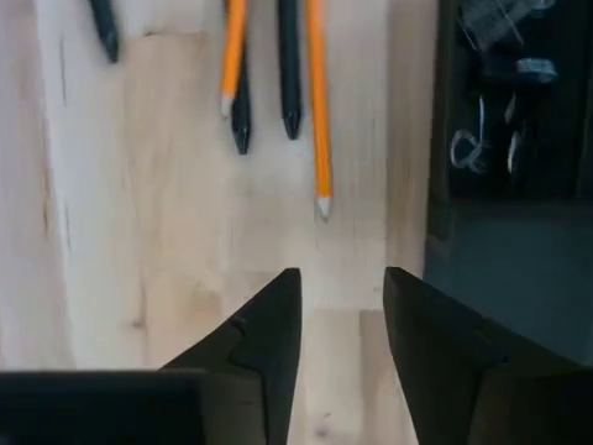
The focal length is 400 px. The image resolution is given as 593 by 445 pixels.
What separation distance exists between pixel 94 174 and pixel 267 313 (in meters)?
0.183

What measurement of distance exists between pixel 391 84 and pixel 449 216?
0.071 m

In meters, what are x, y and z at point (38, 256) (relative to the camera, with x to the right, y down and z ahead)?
(-0.146, 0.019, 0.232)

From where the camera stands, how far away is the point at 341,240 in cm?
20.9

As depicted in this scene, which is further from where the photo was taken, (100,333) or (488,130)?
(100,333)

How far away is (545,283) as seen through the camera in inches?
7.72

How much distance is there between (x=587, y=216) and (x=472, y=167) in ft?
0.202

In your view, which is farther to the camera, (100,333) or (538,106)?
(100,333)

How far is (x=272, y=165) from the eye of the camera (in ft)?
0.682

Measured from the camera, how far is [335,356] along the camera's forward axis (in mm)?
219

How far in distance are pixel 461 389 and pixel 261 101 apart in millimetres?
169

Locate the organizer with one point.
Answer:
(536, 186)

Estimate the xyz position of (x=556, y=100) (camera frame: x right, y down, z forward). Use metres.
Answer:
(0.121, -0.057, 0.180)

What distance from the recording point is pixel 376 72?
0.194 meters

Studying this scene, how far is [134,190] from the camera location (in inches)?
8.64

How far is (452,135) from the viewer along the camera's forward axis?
0.190 m

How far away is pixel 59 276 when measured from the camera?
0.233 metres

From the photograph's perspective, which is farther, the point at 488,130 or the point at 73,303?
the point at 73,303
